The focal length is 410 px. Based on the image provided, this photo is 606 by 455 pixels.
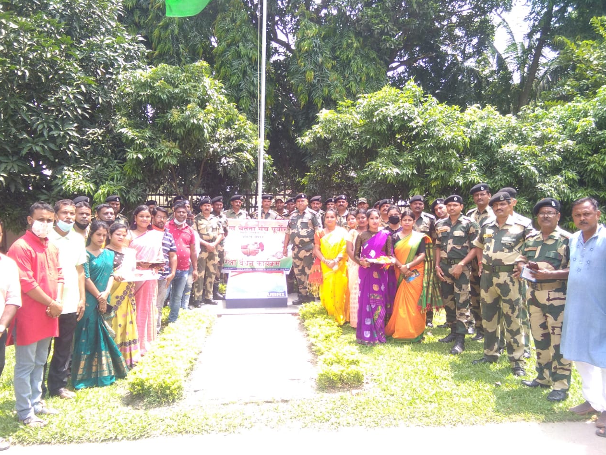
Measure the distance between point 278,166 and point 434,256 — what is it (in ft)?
30.8

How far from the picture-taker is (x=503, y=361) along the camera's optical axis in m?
4.82

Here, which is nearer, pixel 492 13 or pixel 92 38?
pixel 92 38

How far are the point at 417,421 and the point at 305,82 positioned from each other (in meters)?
10.2

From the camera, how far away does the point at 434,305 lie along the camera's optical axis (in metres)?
5.70

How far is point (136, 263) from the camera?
15.9 feet

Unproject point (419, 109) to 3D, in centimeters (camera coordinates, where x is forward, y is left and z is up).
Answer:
(915, -256, 260)

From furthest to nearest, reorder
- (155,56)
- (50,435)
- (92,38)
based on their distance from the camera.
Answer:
(155,56) > (92,38) > (50,435)

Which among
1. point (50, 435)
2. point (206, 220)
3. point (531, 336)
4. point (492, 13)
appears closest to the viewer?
point (50, 435)

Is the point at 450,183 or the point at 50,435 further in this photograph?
the point at 450,183

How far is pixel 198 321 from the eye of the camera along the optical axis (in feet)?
20.4

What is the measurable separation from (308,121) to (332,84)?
63.4 inches

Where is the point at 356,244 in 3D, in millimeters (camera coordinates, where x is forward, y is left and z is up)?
(5540, -717, -230)

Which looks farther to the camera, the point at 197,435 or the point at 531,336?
the point at 531,336

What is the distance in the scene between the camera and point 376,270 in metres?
5.34

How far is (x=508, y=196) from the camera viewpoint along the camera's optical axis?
4.43 metres

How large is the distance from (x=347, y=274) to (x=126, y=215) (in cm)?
555

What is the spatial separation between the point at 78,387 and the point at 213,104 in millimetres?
6817

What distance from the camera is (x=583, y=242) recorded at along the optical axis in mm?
3614

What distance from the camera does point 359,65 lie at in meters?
11.8

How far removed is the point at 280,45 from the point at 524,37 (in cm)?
1020

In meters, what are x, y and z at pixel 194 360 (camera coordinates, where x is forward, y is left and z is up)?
(4.83, 1.27, -1.55)

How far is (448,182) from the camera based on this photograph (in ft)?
28.6
